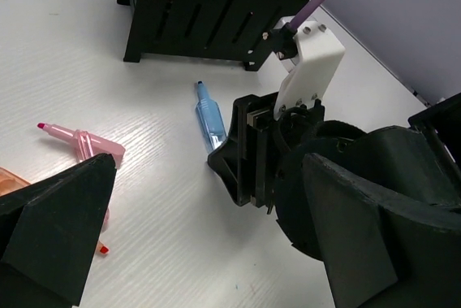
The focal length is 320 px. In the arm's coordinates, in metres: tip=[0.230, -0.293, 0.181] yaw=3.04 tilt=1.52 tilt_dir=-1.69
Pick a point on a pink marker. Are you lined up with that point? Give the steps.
Pink marker: pixel (101, 145)
Going straight down, the gripper lands at: (142, 249)
Error right in the picture ≈ -0.054 m
Error up in the picture ≈ 0.083 m
Picture right, in the arm's axes = (cos(yaw), sin(yaw)) = (cos(3.04), sin(3.04)) = (-0.995, 0.101)
Picture up, in the arm's axes = (-sin(yaw), cos(yaw)) = (-0.101, -0.995)
Move = error right × picture right + error up × picture up = -0.054 × (-0.995, 0.101) + 0.083 × (-0.101, -0.995) = (0.045, -0.088) m
Goal = tip + move = (0.230, -0.293) + (0.045, -0.088) = (0.275, -0.381) m
Distance to move = √(0.045² + (-0.088)²) = 0.099 m
Lined up (within 0.02 m)? 0.099 ≥ 0.02, so no
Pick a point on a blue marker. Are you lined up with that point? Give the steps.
Blue marker: pixel (207, 110)
Going straight down, the gripper lands at: (142, 249)
Error right in the picture ≈ 0.050 m
Error up in the picture ≈ 0.156 m
Picture right, in the arm's axes = (cos(yaw), sin(yaw)) = (cos(3.04), sin(3.04)) = (-0.995, 0.101)
Picture up, in the arm's axes = (-sin(yaw), cos(yaw)) = (-0.101, -0.995)
Move = error right × picture right + error up × picture up = 0.050 × (-0.995, 0.101) + 0.156 × (-0.101, -0.995) = (-0.066, -0.150) m
Goal = tip + move = (0.230, -0.293) + (-0.066, -0.150) = (0.164, -0.443) m
Distance to move = √((-0.066)² + (-0.150)²) = 0.164 m
Lined up (within 0.02 m)? 0.164 ≥ 0.02, so no
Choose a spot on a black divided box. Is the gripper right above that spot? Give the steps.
Black divided box: pixel (213, 10)
Going straight down, the gripper lands at: (142, 249)
Error right in the picture ≈ 0.026 m
Error up in the picture ≈ 0.222 m
Picture right, in the arm's axes = (cos(yaw), sin(yaw)) = (cos(3.04), sin(3.04)) = (-0.995, 0.101)
Picture up, in the arm's axes = (-sin(yaw), cos(yaw)) = (-0.101, -0.995)
Move = error right × picture right + error up × picture up = 0.026 × (-0.995, 0.101) + 0.222 × (-0.101, -0.995) = (-0.048, -0.218) m
Goal = tip + move = (0.230, -0.293) + (-0.048, -0.218) = (0.182, -0.511) m
Distance to move = √((-0.048)² + (-0.218)²) = 0.223 m
Lined up (within 0.02 m)? 0.223 ≥ 0.02, so no
